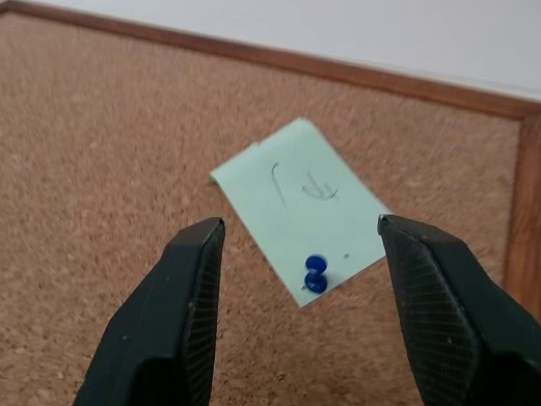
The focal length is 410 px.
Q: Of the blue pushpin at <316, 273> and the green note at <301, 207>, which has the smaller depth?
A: the blue pushpin
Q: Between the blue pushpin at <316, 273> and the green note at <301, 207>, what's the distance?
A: around 3.6 centimeters
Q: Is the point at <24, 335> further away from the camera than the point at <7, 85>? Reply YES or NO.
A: NO
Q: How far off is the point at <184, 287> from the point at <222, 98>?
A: around 15.8 centimeters
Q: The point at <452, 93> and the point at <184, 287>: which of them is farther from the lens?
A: the point at <452, 93>
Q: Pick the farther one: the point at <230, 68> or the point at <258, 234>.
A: the point at <230, 68>
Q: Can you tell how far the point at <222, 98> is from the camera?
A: around 21.2 centimeters
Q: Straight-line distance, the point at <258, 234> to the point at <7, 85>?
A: around 18.4 centimeters
